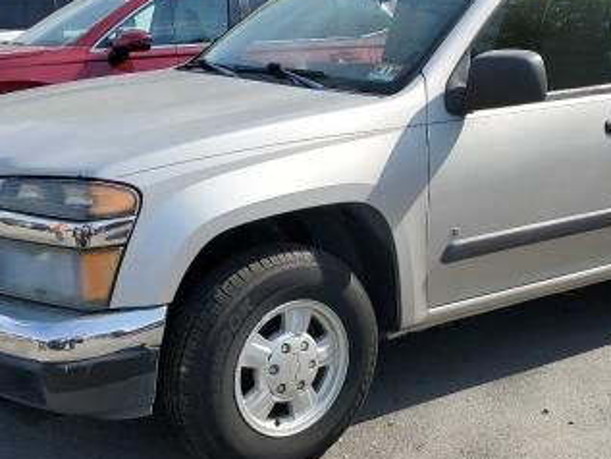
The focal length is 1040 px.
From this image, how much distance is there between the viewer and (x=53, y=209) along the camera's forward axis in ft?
10.8

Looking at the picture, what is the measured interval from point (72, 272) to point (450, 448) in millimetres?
1570

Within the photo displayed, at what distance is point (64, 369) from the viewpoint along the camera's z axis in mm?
3193

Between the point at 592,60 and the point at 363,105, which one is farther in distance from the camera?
the point at 592,60

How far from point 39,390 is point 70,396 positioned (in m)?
0.09

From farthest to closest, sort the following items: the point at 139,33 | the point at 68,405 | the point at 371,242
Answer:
the point at 139,33, the point at 371,242, the point at 68,405

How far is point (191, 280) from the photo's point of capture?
11.6 feet

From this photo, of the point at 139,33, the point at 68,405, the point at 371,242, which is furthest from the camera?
the point at 139,33

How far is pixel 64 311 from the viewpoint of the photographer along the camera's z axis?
3.30 meters

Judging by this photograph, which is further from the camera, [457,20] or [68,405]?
[457,20]

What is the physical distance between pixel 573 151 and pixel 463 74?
2.13 feet

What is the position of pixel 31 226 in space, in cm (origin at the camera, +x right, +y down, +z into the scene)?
(-84, -1, 329)

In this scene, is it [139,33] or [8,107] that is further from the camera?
[139,33]

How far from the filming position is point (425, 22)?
13.4ft

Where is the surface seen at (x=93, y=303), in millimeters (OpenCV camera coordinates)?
(-651, 230, 3259)

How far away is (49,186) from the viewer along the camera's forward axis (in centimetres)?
332

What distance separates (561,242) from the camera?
169 inches

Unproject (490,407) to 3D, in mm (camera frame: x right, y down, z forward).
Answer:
(768, 741, 4249)

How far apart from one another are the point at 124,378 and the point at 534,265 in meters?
1.84

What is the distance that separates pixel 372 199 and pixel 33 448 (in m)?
1.58

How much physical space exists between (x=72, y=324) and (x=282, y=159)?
87 cm

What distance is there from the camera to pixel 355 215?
3.77m

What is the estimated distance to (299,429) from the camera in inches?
144
